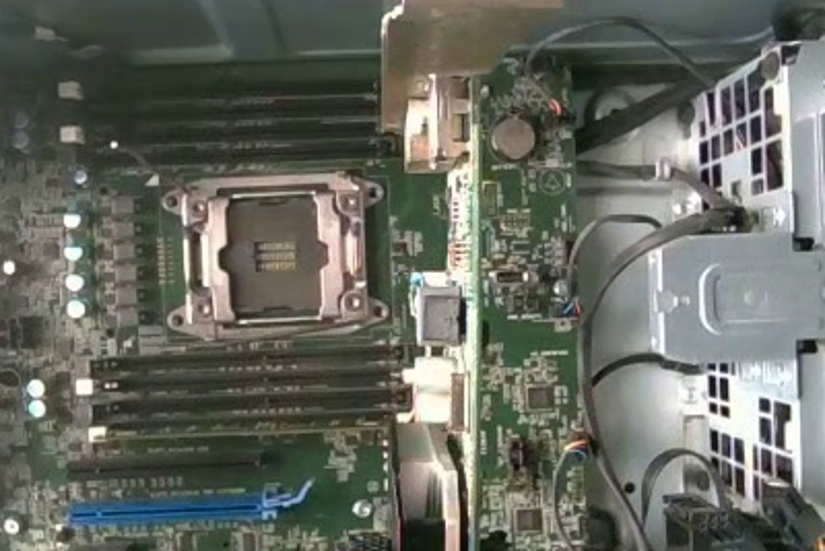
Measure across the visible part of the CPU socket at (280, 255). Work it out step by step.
Real size ~ 8.4 cm
Opposite edges: (185, 260), (364, 251)
Apparent size = sqrt((364 - 185)**2 + (260 - 251)**2) = 179 px
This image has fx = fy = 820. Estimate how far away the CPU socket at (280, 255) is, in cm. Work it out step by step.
Distance from the camera = focal length * real size / apparent size = 820 * 8.4 / 179 = 38.5 cm
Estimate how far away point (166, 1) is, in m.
0.31
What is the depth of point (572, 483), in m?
0.39
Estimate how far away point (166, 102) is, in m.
0.38
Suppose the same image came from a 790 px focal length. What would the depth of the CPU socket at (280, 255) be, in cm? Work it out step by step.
Distance from the camera = focal length * real size / apparent size = 790 * 8.4 / 179 = 37.1 cm
